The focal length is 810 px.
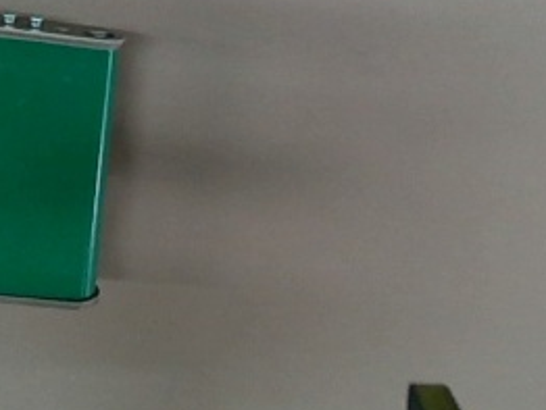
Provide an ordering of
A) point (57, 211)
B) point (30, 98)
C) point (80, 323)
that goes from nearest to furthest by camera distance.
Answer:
point (30, 98) → point (57, 211) → point (80, 323)

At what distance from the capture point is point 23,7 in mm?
464

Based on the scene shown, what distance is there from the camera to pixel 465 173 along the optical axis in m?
0.54

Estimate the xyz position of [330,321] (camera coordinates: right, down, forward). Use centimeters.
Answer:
(3.9, 7.9, 57.4)

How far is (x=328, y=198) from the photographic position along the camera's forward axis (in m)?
0.54

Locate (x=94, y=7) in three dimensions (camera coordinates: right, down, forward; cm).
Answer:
(-10.7, -11.8, 46.8)

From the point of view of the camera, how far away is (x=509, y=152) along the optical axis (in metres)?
0.54

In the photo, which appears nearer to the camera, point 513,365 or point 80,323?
point 80,323

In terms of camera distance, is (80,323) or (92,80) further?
(80,323)

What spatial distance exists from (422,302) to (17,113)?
1.004 feet

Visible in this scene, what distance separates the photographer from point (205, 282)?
1.809 feet

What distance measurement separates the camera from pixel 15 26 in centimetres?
40.9

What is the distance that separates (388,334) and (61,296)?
0.23 metres

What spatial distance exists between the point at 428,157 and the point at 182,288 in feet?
0.61

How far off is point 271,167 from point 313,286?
0.303 ft

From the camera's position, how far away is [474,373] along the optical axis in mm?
604

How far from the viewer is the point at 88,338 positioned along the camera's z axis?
1.838ft

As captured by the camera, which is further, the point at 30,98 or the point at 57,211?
the point at 57,211

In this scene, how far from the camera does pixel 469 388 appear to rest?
60.9 centimetres

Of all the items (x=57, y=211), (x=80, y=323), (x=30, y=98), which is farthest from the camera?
(x=80, y=323)

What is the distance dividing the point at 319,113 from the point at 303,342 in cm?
16.8

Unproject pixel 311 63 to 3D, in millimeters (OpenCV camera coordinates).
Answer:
(23, -88, 496)

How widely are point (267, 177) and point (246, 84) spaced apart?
6.5 centimetres
